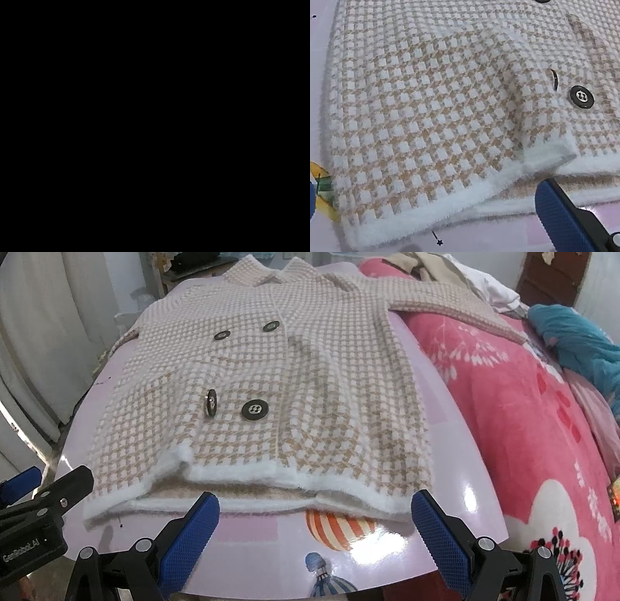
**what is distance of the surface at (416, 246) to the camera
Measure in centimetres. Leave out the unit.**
17.2

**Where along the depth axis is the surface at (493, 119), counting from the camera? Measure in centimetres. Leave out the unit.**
21.1

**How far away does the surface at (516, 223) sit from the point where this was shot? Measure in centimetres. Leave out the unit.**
19.2

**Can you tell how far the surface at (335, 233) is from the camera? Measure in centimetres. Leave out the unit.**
16.5

